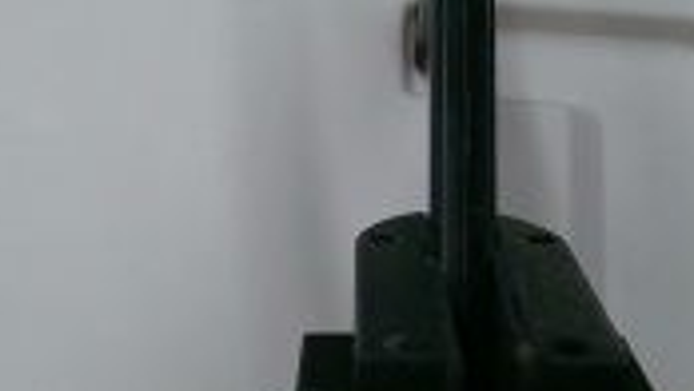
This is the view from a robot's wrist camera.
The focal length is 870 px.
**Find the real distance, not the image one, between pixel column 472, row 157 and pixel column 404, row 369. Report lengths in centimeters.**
~2.8 centimeters

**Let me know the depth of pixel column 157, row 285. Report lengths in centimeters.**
~13.7 centimeters

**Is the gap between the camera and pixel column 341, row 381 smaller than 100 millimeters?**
yep

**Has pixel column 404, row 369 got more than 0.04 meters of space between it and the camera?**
yep

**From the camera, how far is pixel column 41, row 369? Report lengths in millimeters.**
~131 millimeters

